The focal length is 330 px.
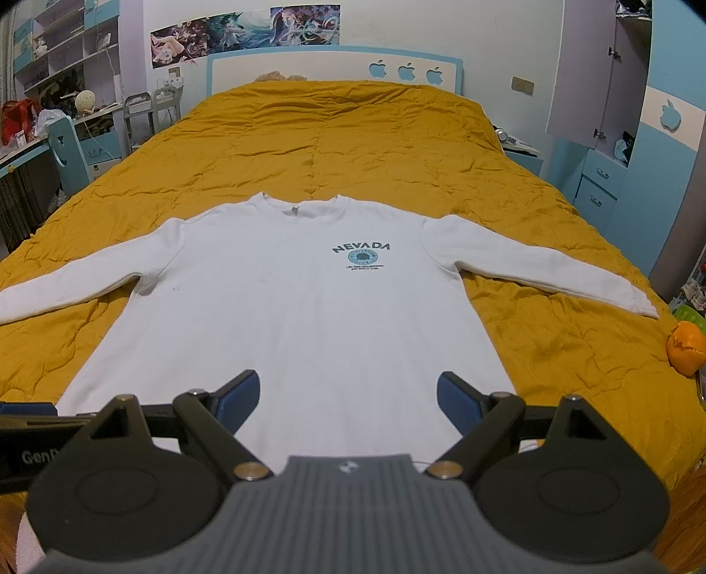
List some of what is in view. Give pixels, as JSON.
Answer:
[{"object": "orange fruit", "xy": [685, 342]}]

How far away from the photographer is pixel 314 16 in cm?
145.5

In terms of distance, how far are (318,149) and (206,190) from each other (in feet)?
1.529

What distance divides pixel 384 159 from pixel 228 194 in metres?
0.513

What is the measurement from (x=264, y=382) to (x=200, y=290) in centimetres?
20.4

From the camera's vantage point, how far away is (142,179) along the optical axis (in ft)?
2.754

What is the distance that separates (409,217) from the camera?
0.652m

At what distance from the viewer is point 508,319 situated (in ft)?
1.393

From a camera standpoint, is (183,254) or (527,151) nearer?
(183,254)

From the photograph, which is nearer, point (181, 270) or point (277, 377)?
point (277, 377)

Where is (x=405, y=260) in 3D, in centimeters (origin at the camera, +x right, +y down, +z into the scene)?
(8.8, -5.9, 53.3)

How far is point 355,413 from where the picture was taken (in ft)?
0.988

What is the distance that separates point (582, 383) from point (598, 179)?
1.707m

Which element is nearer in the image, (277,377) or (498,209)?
(277,377)

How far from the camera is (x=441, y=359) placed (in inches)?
14.09

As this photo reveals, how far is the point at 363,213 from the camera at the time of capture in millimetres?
659

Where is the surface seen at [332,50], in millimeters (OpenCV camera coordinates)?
(-121, -1488, 1582)

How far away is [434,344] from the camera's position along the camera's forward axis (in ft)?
1.245
